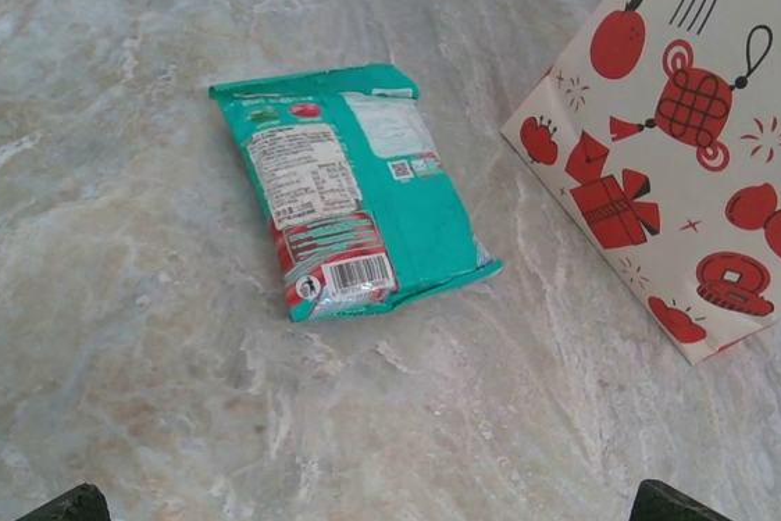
Q1. Which way should I slide the picture under the crop box to centre the paper bag seen at <663, 128>, left or right?
A1. left

Q2. Want the paper bag seen at <663, 128> closer to the image centre? Push it from which side, left or right?
A2. right

